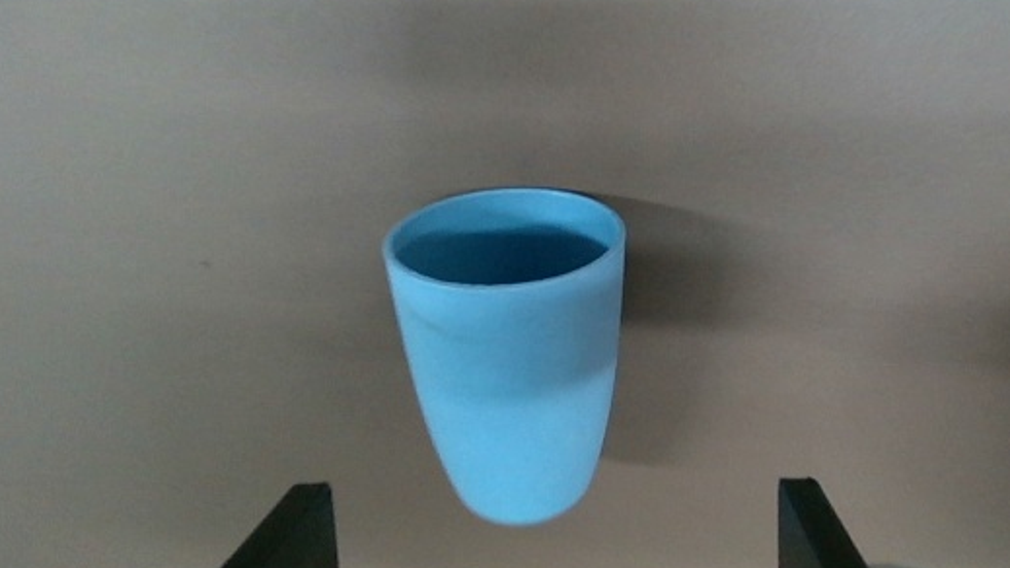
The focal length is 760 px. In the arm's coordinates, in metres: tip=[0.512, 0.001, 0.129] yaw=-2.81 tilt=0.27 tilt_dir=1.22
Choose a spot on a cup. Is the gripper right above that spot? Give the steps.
Cup: at (510, 345)
Where the gripper would land: (622, 311)
Offset right in the picture ~ -0.029 m
Offset up in the picture ~ 0.001 m
Picture right, in the arm's axes = (cos(yaw), sin(yaw)) = (cos(-2.81), sin(-2.81)) = (-0.946, -0.326)
Picture up, in the arm's axes = (-sin(yaw), cos(yaw)) = (0.326, -0.946)
Move = offset right * picture right + offset up * picture up = -0.029 * (-0.946, -0.326) + 0.001 * (0.326, -0.946) = (0.028, 0.009) m
New position = tip + move = (0.512, 0.001) + (0.028, 0.009) = (0.540, 0.010) m
Length of the move = sqrt(0.028**2 + 0.009**2) = 0.029 m
Lined up (within 0.02 m)? 0.029 >= 0.02, so no
